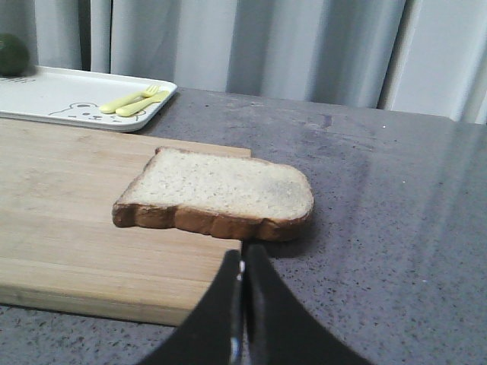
the dark brown crust at <202, 221> lateral side: left
the dark brown crust at <202, 221> depth value: 25.4 centimetres
